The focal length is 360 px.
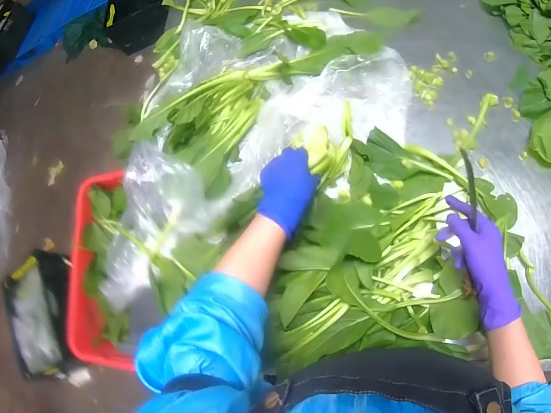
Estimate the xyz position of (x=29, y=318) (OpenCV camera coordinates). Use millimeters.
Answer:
(-1285, 561, 1476)

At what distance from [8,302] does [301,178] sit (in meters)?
1.993

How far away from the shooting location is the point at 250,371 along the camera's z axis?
1.011ft

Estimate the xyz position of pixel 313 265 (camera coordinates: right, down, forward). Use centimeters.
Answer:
(5.6, 8.5, 51.2)

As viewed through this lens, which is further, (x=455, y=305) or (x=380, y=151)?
(x=380, y=151)

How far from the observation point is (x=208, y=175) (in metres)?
0.633

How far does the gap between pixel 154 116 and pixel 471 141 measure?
2.057 ft

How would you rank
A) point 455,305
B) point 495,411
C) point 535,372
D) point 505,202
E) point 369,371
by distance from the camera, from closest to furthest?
point 495,411 < point 369,371 < point 535,372 < point 455,305 < point 505,202

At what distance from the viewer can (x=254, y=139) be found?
56.6 cm

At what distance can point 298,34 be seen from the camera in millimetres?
689

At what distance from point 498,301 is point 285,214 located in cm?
28.6

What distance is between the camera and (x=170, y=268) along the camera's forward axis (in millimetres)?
591

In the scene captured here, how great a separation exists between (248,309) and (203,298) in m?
0.048

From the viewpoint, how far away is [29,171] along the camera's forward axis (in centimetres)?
191.0

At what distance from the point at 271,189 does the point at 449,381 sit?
1.046 ft

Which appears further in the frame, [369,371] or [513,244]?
[513,244]

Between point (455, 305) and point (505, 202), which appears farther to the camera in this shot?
point (505, 202)

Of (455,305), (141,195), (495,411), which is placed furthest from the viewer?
(141,195)

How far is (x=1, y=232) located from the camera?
6.330 ft

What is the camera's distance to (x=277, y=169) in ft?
1.615

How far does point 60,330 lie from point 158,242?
135.9 cm

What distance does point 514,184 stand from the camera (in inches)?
20.18

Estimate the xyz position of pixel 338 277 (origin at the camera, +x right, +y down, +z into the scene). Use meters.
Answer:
(0.087, 0.094, 0.472)
